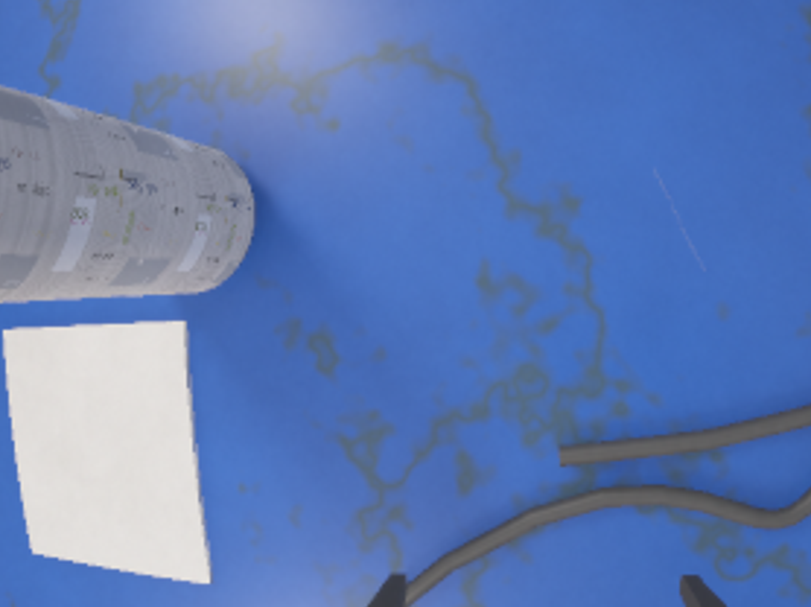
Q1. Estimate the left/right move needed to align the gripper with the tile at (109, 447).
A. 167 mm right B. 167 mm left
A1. B.

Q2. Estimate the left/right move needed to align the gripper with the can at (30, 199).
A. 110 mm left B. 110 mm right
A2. A.

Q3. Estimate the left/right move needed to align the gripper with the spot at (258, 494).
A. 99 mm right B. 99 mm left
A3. B.

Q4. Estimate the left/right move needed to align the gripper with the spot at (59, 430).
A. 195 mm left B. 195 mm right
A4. A.

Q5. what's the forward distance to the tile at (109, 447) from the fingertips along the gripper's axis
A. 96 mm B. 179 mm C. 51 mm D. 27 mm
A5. A.

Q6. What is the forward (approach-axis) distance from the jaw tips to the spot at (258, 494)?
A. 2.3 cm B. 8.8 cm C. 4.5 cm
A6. B.

